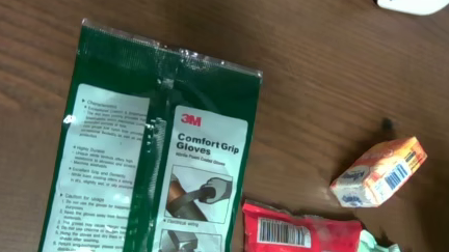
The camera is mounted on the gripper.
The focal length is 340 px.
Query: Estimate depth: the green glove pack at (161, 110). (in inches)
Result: ~10.0 inches
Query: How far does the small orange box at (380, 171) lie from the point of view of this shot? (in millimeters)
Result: ~277 millimeters
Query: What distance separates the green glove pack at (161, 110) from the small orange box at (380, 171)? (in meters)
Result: ~0.181 meters
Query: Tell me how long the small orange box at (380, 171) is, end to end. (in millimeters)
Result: ~86 millimeters
